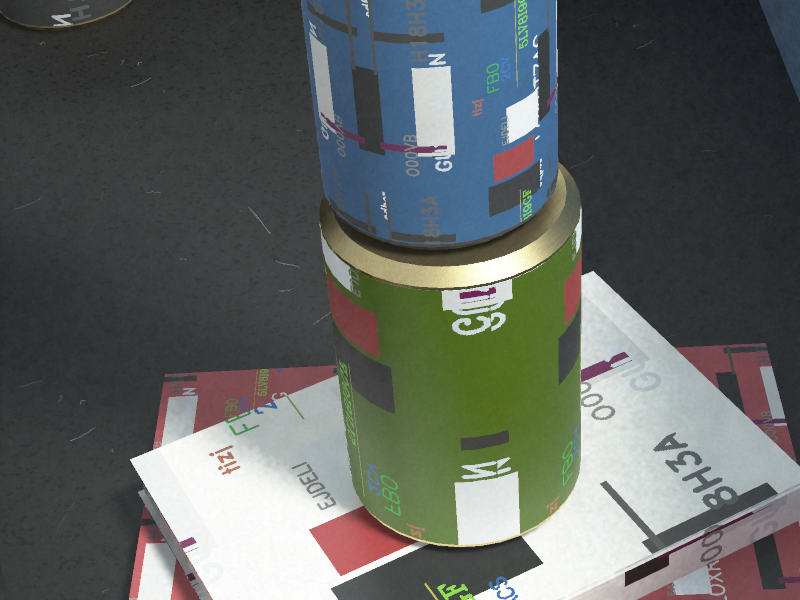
Looking through the camera, point (754, 563) is about 52.1 cm away.
The distance of the can at (461, 374) from point (754, 563) is about 12.7 cm.
As the crow flies, point (557, 196) to point (267, 473) is 14.5 cm.
Of the two, point (267, 473) and point (430, 206), the one nearest the camera is point (430, 206).
The distance from point (351, 477) to point (629, 407) is 9.7 cm.
Point (430, 206) lies at a distance from point (732, 375) of about 19.5 cm.
